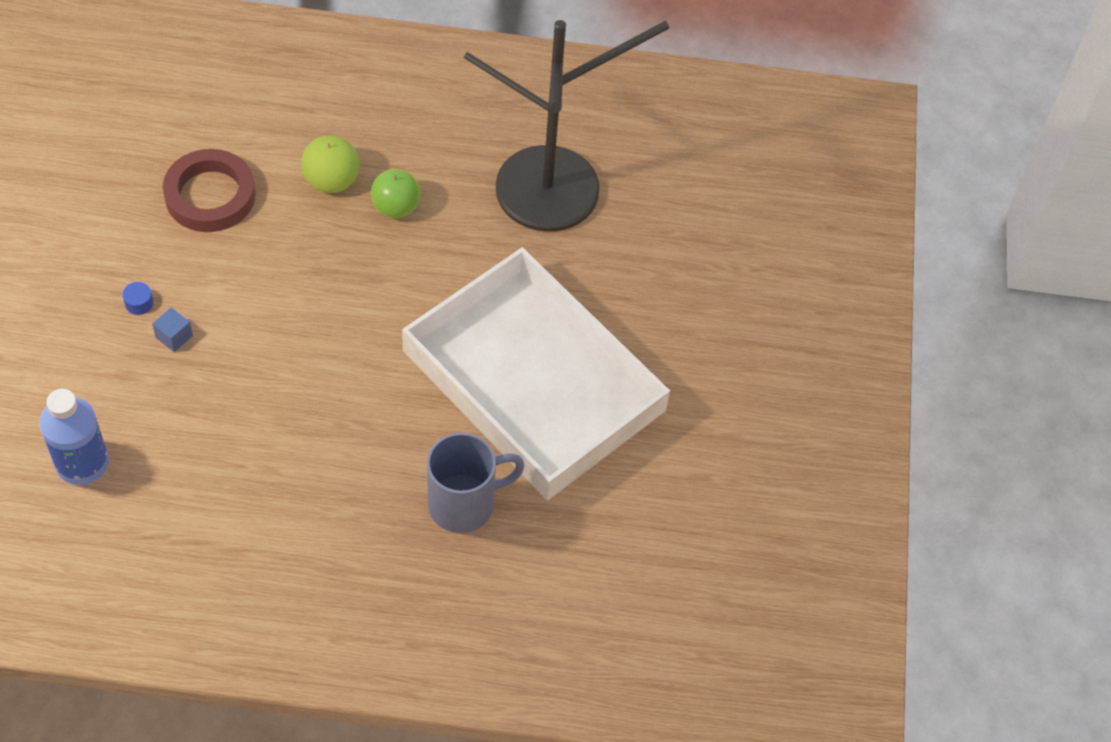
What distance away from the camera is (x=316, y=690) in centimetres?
199.7

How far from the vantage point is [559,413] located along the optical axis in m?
2.190

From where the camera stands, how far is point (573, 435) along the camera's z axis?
2.175 m

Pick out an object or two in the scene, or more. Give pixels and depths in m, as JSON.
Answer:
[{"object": "tray", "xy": [535, 372], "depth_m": 2.217}, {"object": "cap", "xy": [138, 298], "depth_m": 2.221}]

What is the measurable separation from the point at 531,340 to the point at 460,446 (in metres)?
0.216

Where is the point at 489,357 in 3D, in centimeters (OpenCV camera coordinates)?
(-8.0, -1.6, 222.5)

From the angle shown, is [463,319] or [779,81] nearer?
[463,319]

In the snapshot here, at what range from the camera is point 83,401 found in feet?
6.726

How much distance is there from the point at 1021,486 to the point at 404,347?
4.466 feet

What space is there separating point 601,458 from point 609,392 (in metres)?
0.091

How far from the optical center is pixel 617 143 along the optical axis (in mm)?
2410

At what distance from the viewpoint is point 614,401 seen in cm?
220.2

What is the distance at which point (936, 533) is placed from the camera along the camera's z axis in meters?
3.088

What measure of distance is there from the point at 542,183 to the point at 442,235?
0.477 feet

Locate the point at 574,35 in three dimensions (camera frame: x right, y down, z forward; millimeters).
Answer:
(37, -657, 3621)

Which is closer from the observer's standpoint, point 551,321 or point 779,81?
point 551,321

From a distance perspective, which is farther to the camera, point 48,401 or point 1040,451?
point 1040,451

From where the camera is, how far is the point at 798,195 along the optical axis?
238.0 cm
